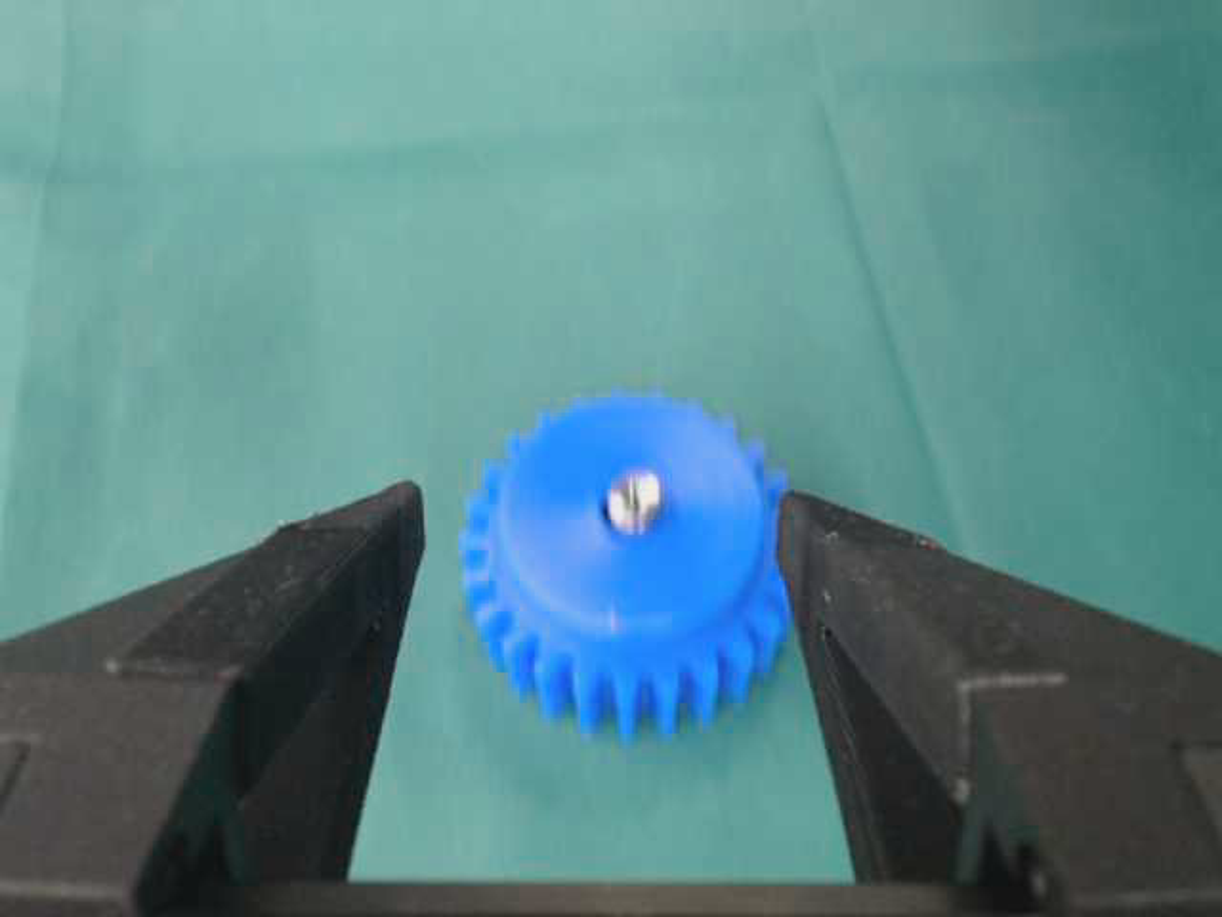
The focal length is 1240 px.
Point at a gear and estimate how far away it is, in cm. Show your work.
Position in the image: (629, 558)
Edges: (618, 394), (629, 736)
Size in pixels = √((629 - 618)² + (736 - 394)²) = 342 px
True size ≈ 7.9 cm
Depth = focal length × true size / size in pixels = 1240 × 7.9 / 342 = 28.6 cm
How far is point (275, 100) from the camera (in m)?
0.393
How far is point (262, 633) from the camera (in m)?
0.104
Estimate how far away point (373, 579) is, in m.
0.136
